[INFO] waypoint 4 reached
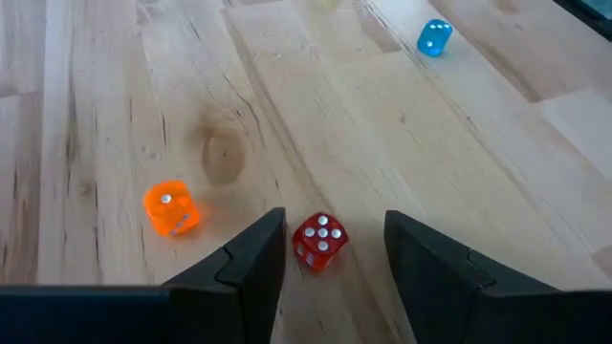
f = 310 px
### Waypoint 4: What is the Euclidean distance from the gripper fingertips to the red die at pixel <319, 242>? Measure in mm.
12 millimetres

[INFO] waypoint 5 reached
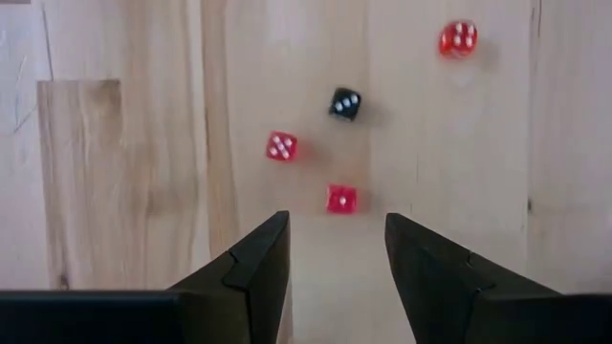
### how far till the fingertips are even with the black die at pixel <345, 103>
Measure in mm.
65 millimetres

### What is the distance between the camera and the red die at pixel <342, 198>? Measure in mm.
168 millimetres

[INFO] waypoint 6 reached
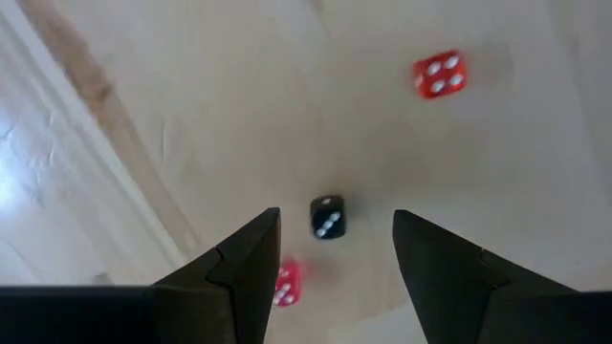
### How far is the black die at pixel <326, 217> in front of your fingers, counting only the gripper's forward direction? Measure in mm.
11 millimetres

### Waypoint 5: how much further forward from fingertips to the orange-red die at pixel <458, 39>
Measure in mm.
80 millimetres

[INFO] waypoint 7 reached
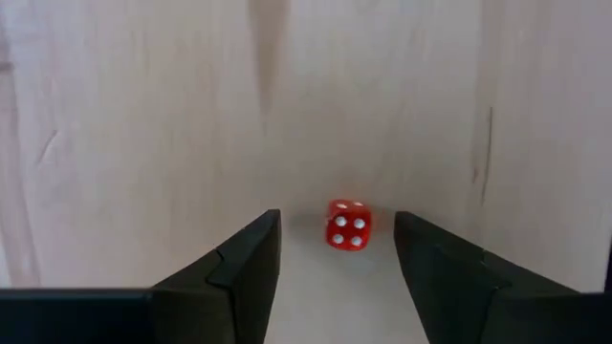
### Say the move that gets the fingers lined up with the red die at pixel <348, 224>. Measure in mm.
right by 3 millimetres, then up by 5 millimetres

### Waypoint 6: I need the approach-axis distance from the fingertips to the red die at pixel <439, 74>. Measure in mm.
16 millimetres

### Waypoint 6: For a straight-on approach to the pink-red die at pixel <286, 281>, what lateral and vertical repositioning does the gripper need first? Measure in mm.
left by 20 millimetres, then down by 35 millimetres

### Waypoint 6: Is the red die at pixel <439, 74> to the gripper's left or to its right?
right

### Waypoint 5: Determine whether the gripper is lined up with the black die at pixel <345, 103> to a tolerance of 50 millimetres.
yes

